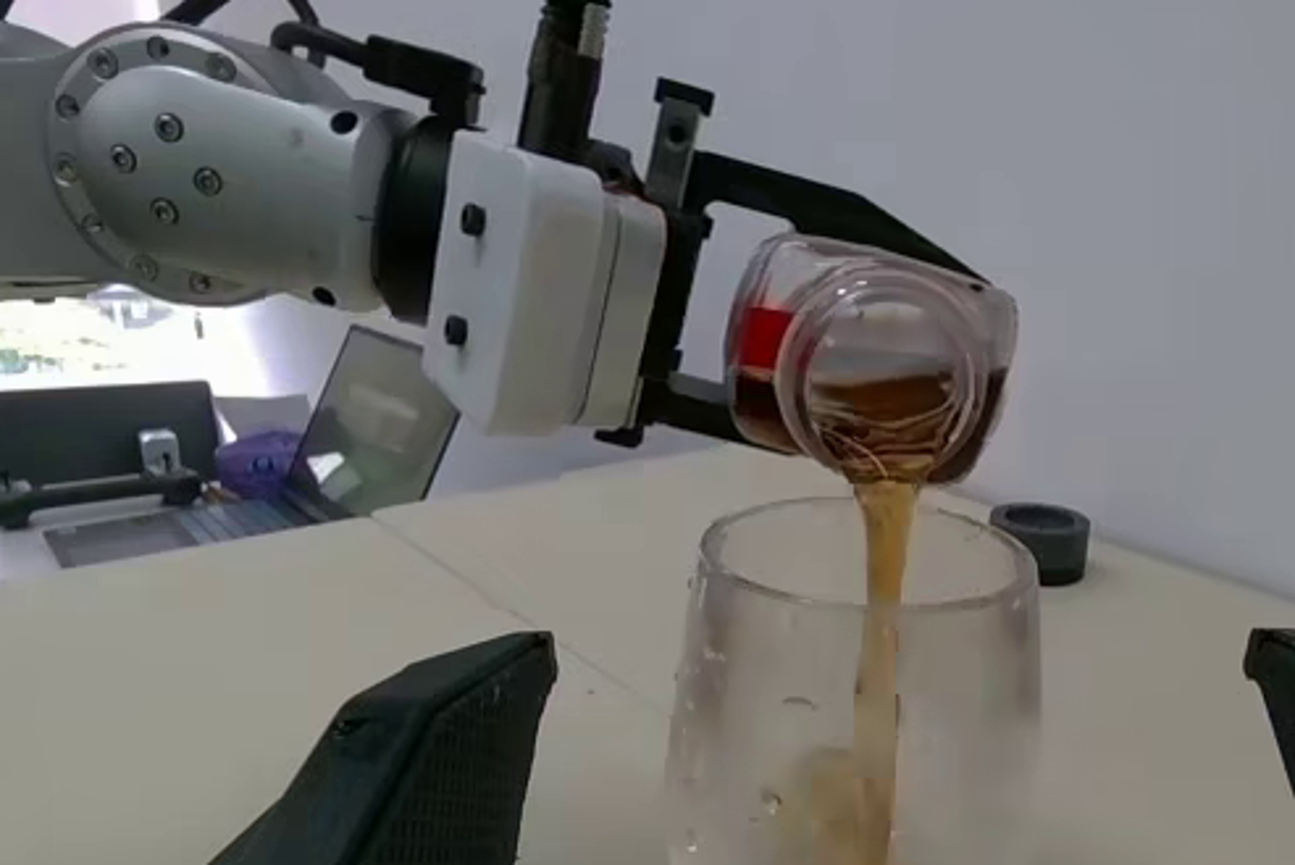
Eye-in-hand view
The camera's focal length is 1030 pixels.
Q1. Suppose the bottle located at (868, 356) gets nudged to the left in the picture; would it end up more centred?
a: no
b: yes
A1. b

Q2. In 'the dark round puck is ___ the camera than the bottle located at (868, 356)', which phrase, closer to or farther from, would make the sentence wrong?
a: farther from
b: closer to
A2. b

